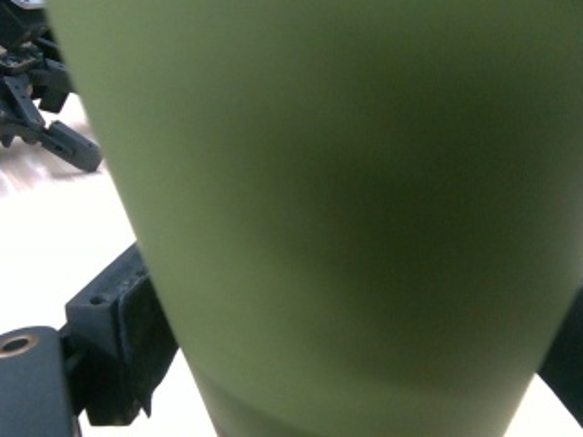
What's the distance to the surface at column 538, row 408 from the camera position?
About 13.7 cm

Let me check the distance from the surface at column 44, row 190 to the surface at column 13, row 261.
About 8.4 cm

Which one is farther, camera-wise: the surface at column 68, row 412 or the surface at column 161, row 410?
The surface at column 161, row 410

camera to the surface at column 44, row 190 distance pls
About 30.0 cm

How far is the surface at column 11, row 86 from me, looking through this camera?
About 29.0 cm

